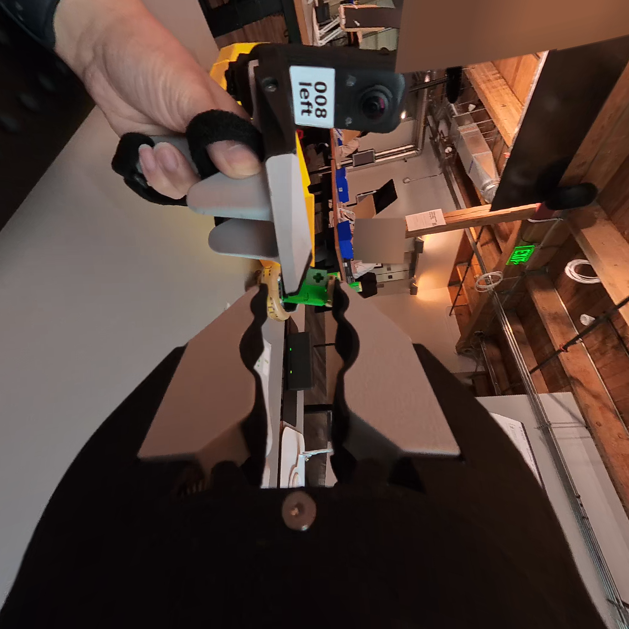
How far away from the viewer does pixel (570, 343) sit? [centimetres] Round it.

331 cm

camera to pixel (475, 120) distance pls
[centimetres] Round it.

504 cm

Give me the depth of pixel (61, 382). [centimetres] Round it.

18 cm

how far away is pixel (290, 435) from the camera in this shot
[centimetres] Round it.

60 cm

How far would I have to move to get from pixel (490, 157) to pixel (290, 435) in a straight line? [centimetres] Round it.

521 cm

camera to pixel (314, 347) distance pls
[centimetres] Round it.

445 cm

Depth estimate for pixel (490, 157), please. [centimetres] Round it.

430 cm

is the camera less than 35 cm away from pixel (15, 293)
Reply YES or NO.

YES

